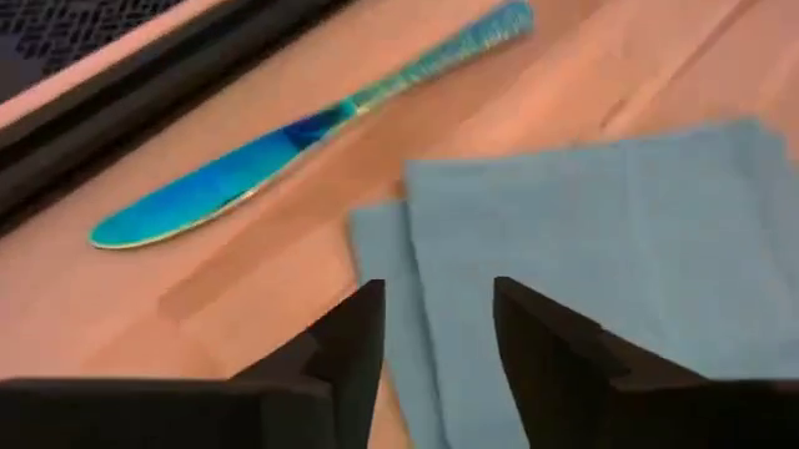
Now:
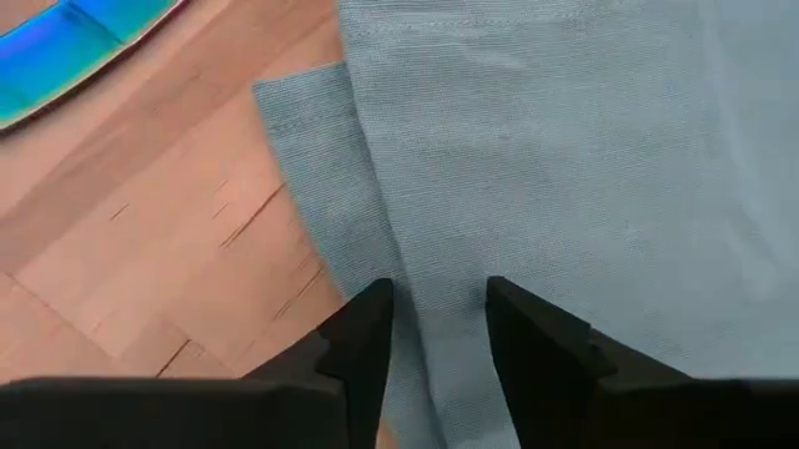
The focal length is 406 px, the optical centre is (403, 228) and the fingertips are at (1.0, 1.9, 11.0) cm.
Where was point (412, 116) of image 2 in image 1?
[446, 233]
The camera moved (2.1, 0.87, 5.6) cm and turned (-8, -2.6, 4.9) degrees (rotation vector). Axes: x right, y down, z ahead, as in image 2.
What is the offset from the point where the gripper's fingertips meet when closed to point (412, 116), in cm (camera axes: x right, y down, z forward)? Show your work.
Match in image 1: (446, 233)
Lens distortion: small
Without the rotation = (446, 233) rotated by (8, 2.6, -4.9) degrees = (463, 171)
Shift in y = 171 - 116 = 55 px
Pixels from centre = 171 - 228 = -57 px
Depth = (focal length × move down - pixels from centre × move ahead) / shift = (406 × 0.87 - (-57) × 5.6) / 55 = (353.22 - (-319.2)) / 55 = 672.42 / 55 = 12.2 cm
Right of the camera = (x - centre x) × depth / focal length = (412 - 403) × 12.2 / 406 = 0.3 cm
Down from the camera = (y - centre y) × depth / focal length = (116 - 228) × 12.2 / 406 = -3.4 cm
From the fingertips = (right, down, depth) - fingertips = (0.3, -3.4, 12.2) - (1.0, 1.9, 11.0) = (-0.7, -5.3, 1.2) cm
Would the fingertips close on that exact spot? no
